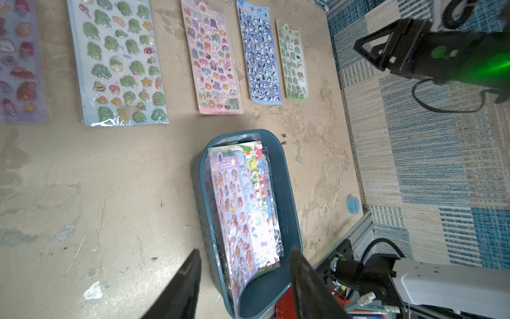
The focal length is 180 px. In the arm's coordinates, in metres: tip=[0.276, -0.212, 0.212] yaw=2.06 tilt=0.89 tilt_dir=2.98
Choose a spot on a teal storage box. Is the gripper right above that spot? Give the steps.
Teal storage box: at (287, 177)
Where the gripper would land: (162, 217)
Offset right in the image ≈ 0.190 m
Offset up in the image ≈ 0.057 m
Image right, in the arm's axes = (cos(yaw), sin(yaw)) = (cos(2.06), sin(2.06)) = (-0.470, 0.883)
Image up, in the arm's axes = (-sin(yaw), cos(yaw)) = (-0.883, -0.470)
Move = offset right * image right + offset up * image up = 0.190 * (-0.470, 0.883) + 0.057 * (-0.883, -0.470) = (-0.140, 0.141) m
Goal = tip + move = (0.276, -0.212) + (-0.140, 0.141) = (0.136, -0.071) m
Length of the move = sqrt((-0.140)^2 + 0.141^2) = 0.199 m
Lined up (within 0.02 m)? 0.199 >= 0.02, so no
